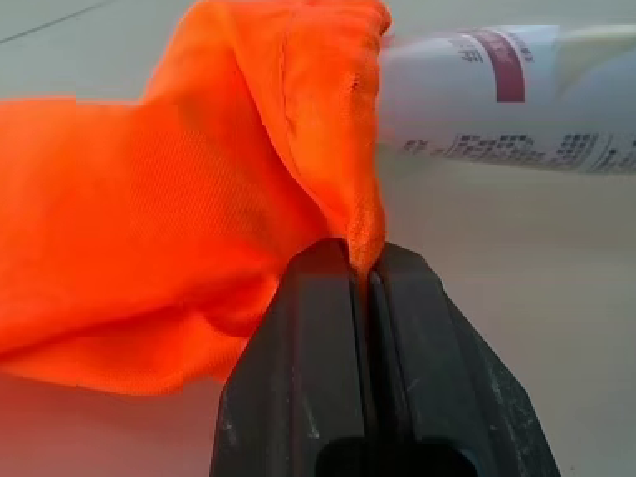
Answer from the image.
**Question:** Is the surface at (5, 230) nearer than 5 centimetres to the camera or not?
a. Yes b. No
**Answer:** b

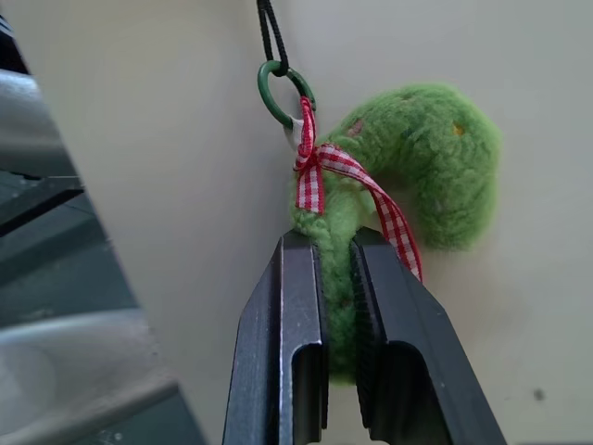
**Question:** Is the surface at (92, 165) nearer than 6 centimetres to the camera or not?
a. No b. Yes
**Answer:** a

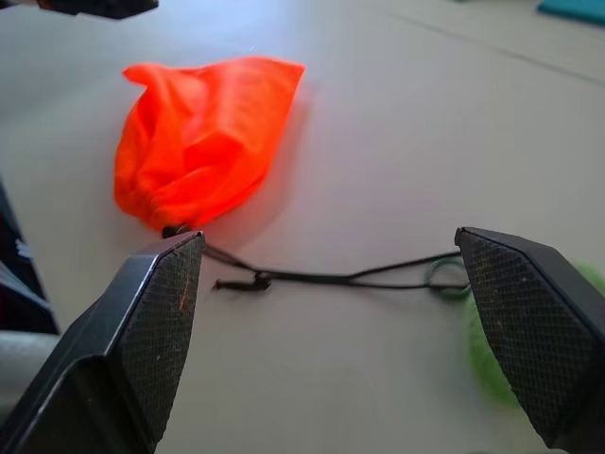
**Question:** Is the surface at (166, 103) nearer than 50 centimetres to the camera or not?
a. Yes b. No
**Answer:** a

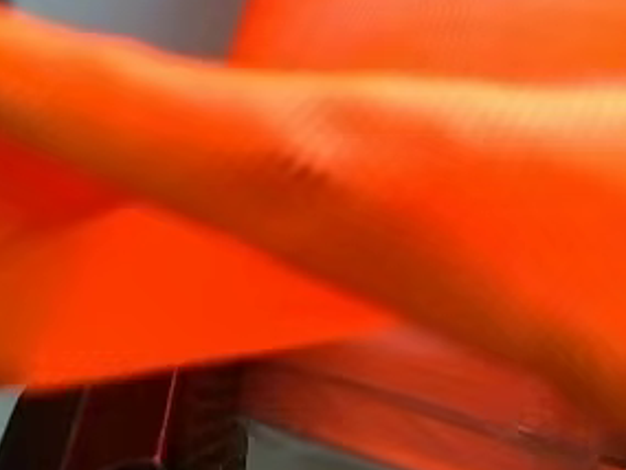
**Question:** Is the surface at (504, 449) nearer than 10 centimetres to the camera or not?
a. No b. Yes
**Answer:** b

